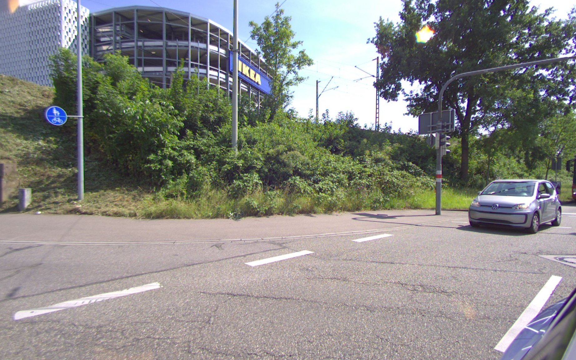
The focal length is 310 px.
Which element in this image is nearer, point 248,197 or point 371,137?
point 248,197

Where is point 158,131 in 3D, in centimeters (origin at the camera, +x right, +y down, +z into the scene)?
(-539, -194, 1285)

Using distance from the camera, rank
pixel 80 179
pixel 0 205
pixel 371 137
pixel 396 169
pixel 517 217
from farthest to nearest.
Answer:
pixel 371 137
pixel 396 169
pixel 80 179
pixel 0 205
pixel 517 217

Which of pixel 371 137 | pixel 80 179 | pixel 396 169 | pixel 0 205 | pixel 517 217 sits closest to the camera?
pixel 517 217

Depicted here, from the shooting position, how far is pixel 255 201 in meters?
10.4

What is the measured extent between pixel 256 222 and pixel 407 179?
9499 millimetres

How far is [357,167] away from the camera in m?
14.9

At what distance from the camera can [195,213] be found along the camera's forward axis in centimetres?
1030

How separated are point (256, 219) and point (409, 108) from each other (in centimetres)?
2993

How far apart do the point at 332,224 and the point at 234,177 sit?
471 cm

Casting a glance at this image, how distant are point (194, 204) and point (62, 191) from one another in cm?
520

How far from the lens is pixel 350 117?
80.1ft

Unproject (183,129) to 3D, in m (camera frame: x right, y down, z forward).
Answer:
(-5.38, -2.53, 15.94)

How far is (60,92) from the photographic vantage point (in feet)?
45.6

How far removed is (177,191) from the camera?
1112 cm

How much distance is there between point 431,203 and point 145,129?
44.1 feet

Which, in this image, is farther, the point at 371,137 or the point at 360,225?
the point at 371,137

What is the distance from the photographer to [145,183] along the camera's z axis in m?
12.4

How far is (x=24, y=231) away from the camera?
7.80 meters

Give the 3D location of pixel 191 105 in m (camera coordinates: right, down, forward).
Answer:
(-4.84, -3.61, 15.42)

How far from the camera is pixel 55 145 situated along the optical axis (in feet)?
43.3

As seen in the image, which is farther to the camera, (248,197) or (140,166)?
(140,166)

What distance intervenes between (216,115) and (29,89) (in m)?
10.1
